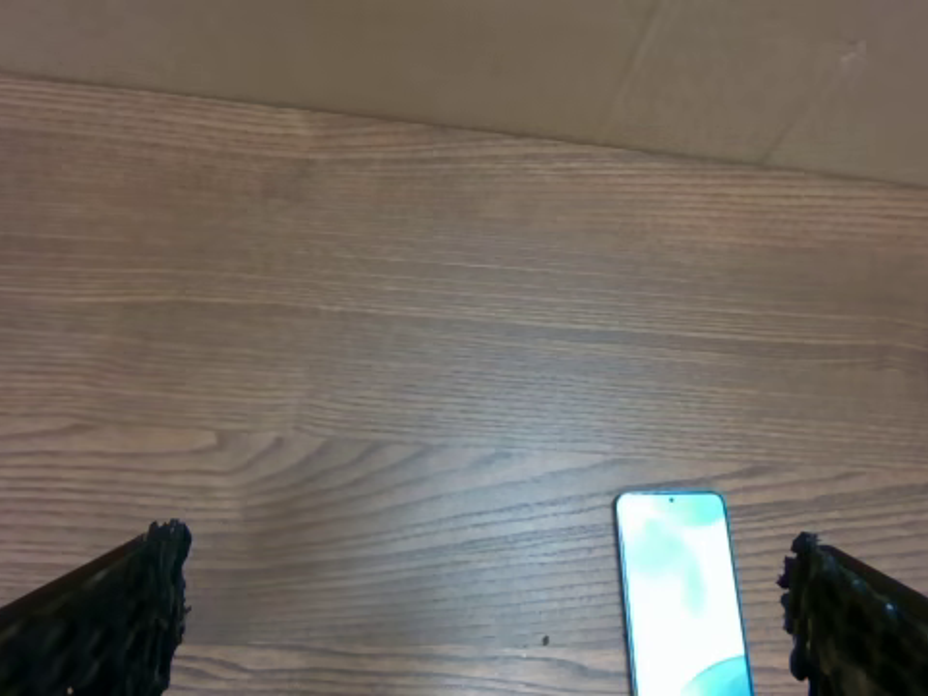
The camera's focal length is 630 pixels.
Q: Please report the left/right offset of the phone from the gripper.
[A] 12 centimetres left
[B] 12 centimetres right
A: B
